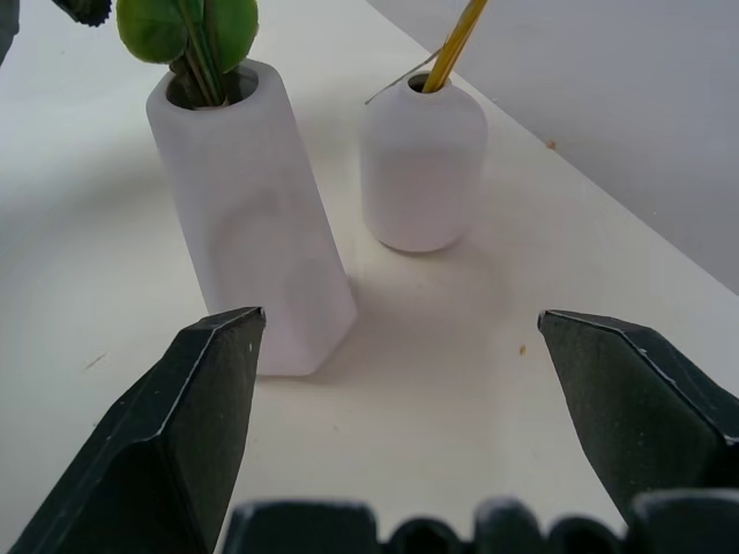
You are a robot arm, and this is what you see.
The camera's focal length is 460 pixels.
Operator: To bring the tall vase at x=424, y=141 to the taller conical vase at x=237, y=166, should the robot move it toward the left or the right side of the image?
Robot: left
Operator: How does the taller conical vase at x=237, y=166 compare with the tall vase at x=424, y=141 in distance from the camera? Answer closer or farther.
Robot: closer
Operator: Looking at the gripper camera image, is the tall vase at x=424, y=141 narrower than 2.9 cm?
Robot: nope
